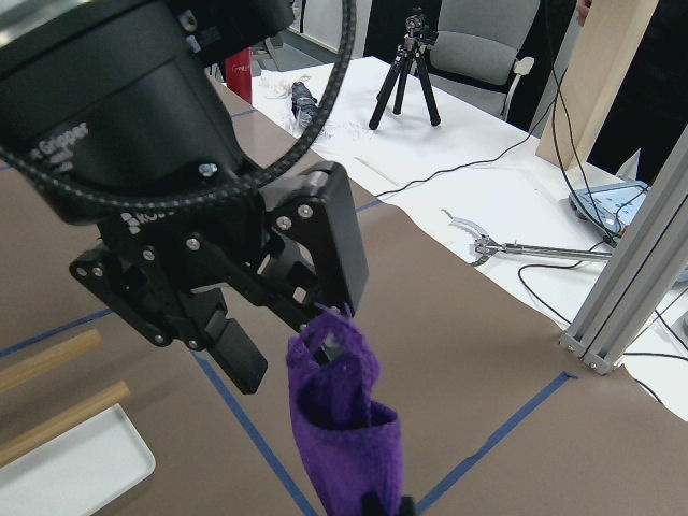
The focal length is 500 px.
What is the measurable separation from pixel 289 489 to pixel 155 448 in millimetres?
138

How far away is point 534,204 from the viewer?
1078mm

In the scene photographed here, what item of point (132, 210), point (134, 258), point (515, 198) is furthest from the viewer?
point (515, 198)

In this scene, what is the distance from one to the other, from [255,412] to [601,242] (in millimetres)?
783

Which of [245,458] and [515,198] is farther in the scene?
[515,198]

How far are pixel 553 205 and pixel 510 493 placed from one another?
748 millimetres

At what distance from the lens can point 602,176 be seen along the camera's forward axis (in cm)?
118.9

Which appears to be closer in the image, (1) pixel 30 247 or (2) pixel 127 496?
(2) pixel 127 496

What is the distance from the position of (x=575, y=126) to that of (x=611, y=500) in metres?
0.906

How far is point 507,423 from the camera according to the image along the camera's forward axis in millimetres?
543

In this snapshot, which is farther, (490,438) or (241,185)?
(490,438)

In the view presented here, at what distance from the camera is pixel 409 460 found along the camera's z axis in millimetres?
499

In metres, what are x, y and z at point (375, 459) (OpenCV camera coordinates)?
(0.009, 0.060, 0.148)

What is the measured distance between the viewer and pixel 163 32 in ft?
0.560

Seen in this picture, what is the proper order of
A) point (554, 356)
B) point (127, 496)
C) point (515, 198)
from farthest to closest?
1. point (515, 198)
2. point (554, 356)
3. point (127, 496)

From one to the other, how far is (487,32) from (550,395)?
6.812ft

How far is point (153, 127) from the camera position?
172 millimetres

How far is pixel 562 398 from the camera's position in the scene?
574mm

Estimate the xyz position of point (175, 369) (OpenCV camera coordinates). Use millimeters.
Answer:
(-189, 126, 555)

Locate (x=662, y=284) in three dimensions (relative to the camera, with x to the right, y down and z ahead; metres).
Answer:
(0.323, 0.028, 0.504)

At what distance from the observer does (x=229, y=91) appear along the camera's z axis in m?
1.133

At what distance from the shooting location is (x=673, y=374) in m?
0.742

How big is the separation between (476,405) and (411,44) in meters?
0.967
